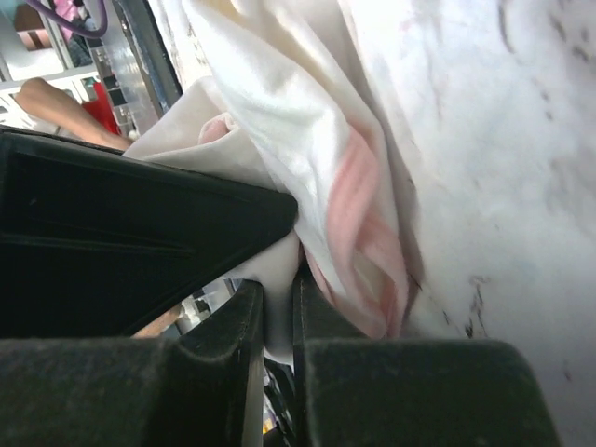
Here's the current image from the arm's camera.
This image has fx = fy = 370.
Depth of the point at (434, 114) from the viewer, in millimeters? Around 63 mm.
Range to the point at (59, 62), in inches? Around 68.6 in.
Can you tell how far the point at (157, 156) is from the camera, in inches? Around 4.2 in.
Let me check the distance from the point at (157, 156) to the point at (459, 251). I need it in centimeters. Around 8.6 cm.
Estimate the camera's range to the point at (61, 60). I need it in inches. Around 68.3 in.
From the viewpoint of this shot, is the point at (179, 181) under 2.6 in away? Nope.
